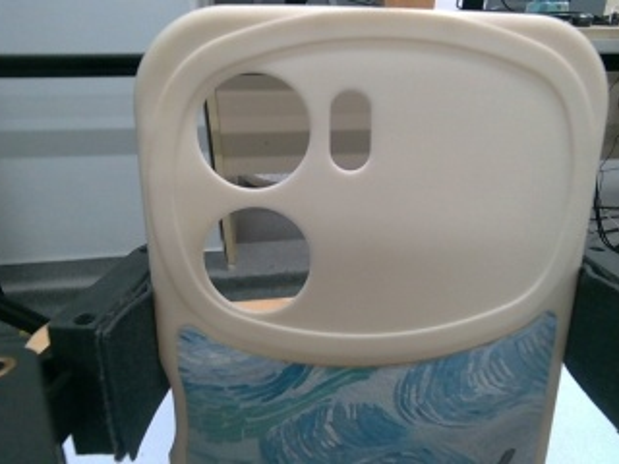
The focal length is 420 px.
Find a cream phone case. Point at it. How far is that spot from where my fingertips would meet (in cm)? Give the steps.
Where the fingertips would meet: at (357, 259), depth ≈ 11.4 cm
Cream phone case: at (366, 242), depth ≈ 7.1 cm
Forward = object depth − fingertip depth = 7.1 − 11.4 = -4.3 cm
Right of the fingertips ≈ -0.2 cm
Down from the fingertips ≈ -0.6 cm
Straight-line distance = √(forward² + right² + down²) = √((-4.3)² + (-0.2)² + (-0.6)²) = 4.3 cm
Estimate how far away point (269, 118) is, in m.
1.241
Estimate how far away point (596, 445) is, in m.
0.221
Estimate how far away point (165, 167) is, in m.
0.066
